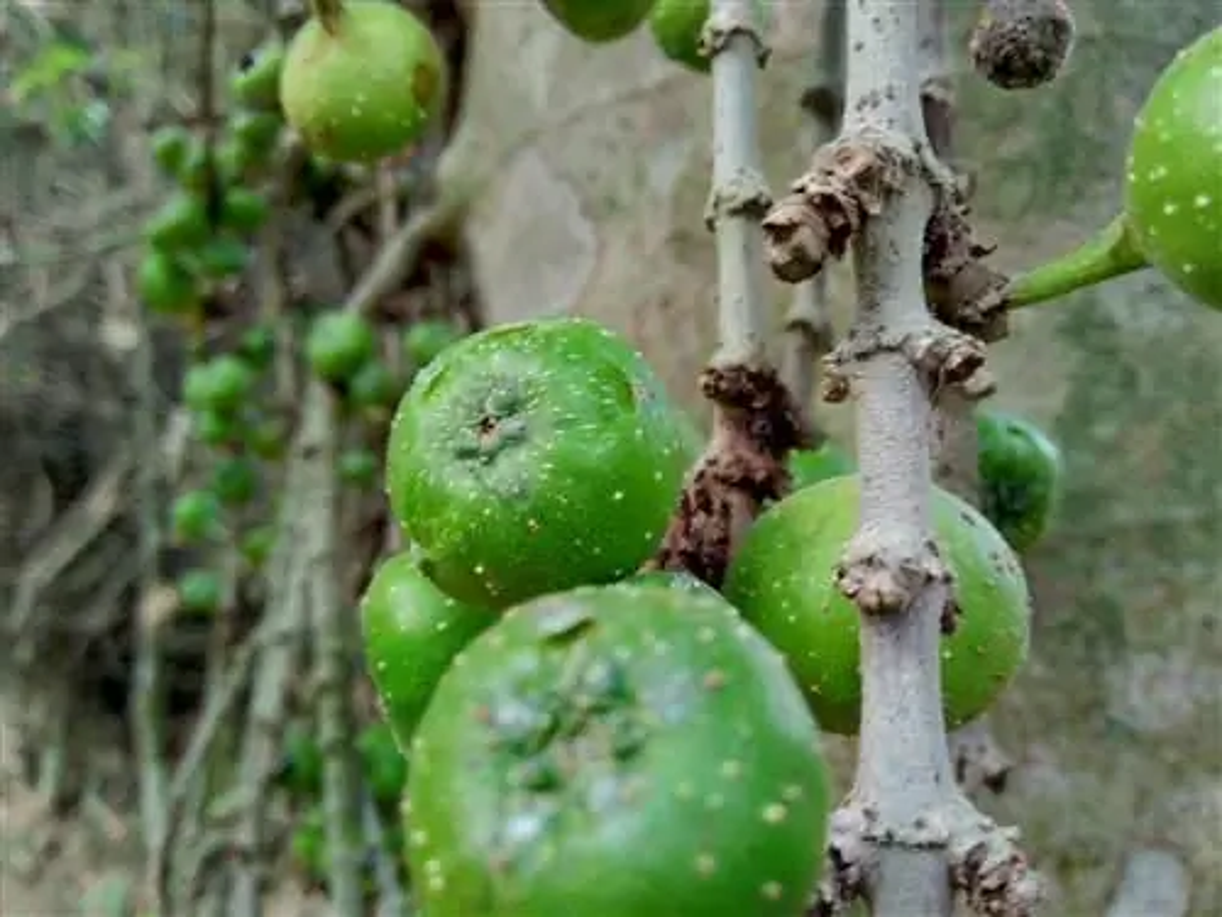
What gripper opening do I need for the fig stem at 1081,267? About 4 mm.
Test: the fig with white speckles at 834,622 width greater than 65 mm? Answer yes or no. no
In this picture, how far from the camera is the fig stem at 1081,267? 313 mm.
